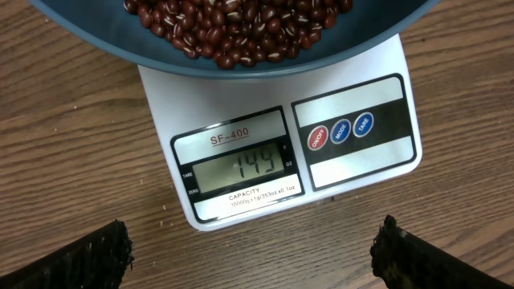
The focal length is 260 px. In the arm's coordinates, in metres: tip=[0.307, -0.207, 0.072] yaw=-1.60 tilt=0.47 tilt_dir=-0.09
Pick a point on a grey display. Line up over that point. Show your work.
Grey display: pixel (241, 167)
Going straight down, the gripper lands at: (253, 201)
Gap right in the image: about -0.007 m
Gap up in the image: about 0.021 m
Image right, in the arm's axes = (cos(yaw), sin(yaw)) = (cos(-1.60), sin(-1.60)) = (-0.029, -1.000)
Image up, in the arm's axes = (-sin(yaw), cos(yaw)) = (1.000, -0.029)
Move = gap right * image right + gap up * image up = -0.007 * (-0.029, -1.000) + 0.021 * (1.000, -0.029) = (0.021, 0.006) m
Goal = tip + move = (0.307, -0.207) + (0.021, 0.006) = (0.328, -0.201) m
Distance to move = sqrt(0.021^2 + 0.006^2) = 0.022 m
Lined up before moving (within 0.02 m)? 0.022 >= 0.02, so no
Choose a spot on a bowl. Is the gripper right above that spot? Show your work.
Bowl: pixel (96, 40)
Going straight down, the gripper lands at: (253, 201)
Gap right in the image: about -0.044 m
Gap up in the image: about 0.062 m
Image right, in the arm's axes = (cos(yaw), sin(yaw)) = (cos(-1.60), sin(-1.60)) = (-0.029, -1.000)
Image up, in the arm's axes = (-sin(yaw), cos(yaw)) = (1.000, -0.029)
Move = gap right * image right + gap up * image up = -0.044 * (-0.029, -1.000) + 0.062 * (1.000, -0.029) = (0.063, 0.042) m
Goal = tip + move = (0.307, -0.207) + (0.063, 0.042) = (0.370, -0.165) m
Distance to move = sqrt(0.063^2 + 0.042^2) = 0.076 m
Lined up (within 0.02 m)? 0.076 >= 0.02, so no
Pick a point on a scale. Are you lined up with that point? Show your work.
Scale: pixel (361, 173)
Going straight down, the gripper lands at: (253, 201)
Gap right in the image: about 0.068 m
Gap up in the image: about 0.018 m
Image right, in the arm's axes = (cos(yaw), sin(yaw)) = (cos(-1.60), sin(-1.60)) = (-0.029, -1.000)
Image up, in the arm's axes = (-sin(yaw), cos(yaw)) = (1.000, -0.029)
Move = gap right * image right + gap up * image up = 0.068 * (-0.029, -1.000) + 0.018 * (1.000, -0.029) = (0.016, -0.069) m
Goal = tip + move = (0.307, -0.207) + (0.016, -0.069) = (0.323, -0.276) m
Distance to move = sqrt(0.016^2 + (-0.069)^2) = 0.071 m
Lined up (within 0.02 m)? 0.071 >= 0.02, so no
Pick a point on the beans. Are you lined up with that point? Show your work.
Beans: pixel (233, 32)
Going straight down, the gripper lands at: (253, 201)
Gap right in the image: about -0.011 m
Gap up in the image: about 0.087 m
Image right, in the arm's axes = (cos(yaw), sin(yaw)) = (cos(-1.60), sin(-1.60)) = (-0.029, -1.000)
Image up, in the arm's axes = (-sin(yaw), cos(yaw)) = (1.000, -0.029)
Move = gap right * image right + gap up * image up = -0.011 * (-0.029, -1.000) + 0.087 * (1.000, -0.029) = (0.087, 0.008) m
Goal = tip + move = (0.307, -0.207) + (0.087, 0.008) = (0.394, -0.199) m
Distance to move = sqrt(0.087^2 + 0.008^2) = 0.087 m
Lined up (within 0.02 m)? 0.087 >= 0.02, so no
